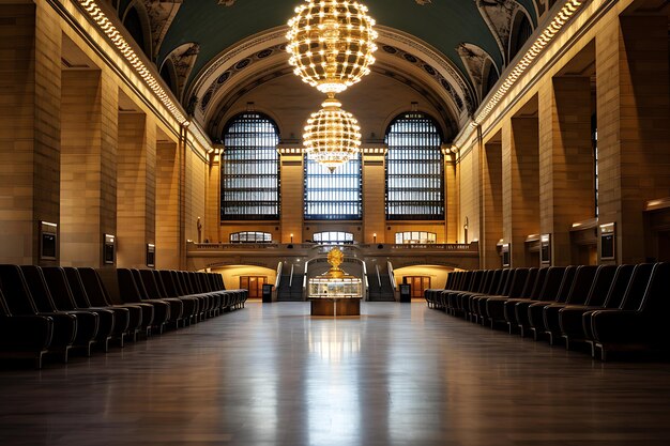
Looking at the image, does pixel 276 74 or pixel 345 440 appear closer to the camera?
pixel 345 440

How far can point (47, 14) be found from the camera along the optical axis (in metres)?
14.3

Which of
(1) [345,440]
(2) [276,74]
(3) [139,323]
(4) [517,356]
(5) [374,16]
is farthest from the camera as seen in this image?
(2) [276,74]

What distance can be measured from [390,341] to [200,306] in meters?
6.03

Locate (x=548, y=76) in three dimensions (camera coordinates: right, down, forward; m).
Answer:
(5.44, -3.74, 19.45)

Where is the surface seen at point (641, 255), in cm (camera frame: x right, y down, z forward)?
(561, 59, 1397)

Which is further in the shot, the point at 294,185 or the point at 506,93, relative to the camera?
the point at 294,185

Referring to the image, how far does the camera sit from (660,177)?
559 inches

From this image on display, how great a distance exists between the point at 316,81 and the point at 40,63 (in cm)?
510

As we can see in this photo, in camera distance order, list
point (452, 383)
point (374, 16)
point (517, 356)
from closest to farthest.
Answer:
point (452, 383) → point (517, 356) → point (374, 16)

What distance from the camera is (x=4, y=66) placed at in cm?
1362

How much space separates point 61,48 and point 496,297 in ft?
34.1

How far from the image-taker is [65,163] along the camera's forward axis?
59.9ft

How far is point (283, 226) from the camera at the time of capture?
3812 centimetres

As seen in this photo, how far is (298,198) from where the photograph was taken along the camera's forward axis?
125 ft

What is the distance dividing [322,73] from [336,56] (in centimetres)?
42

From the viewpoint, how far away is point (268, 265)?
1316 inches

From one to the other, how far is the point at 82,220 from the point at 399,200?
22886mm

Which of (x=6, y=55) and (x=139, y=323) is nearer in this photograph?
(x=139, y=323)

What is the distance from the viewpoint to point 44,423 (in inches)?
152

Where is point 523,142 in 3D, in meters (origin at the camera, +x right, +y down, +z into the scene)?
(5.84, -2.48, 23.58)

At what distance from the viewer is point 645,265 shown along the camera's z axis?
709 centimetres

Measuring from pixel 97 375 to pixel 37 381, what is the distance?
0.48 metres
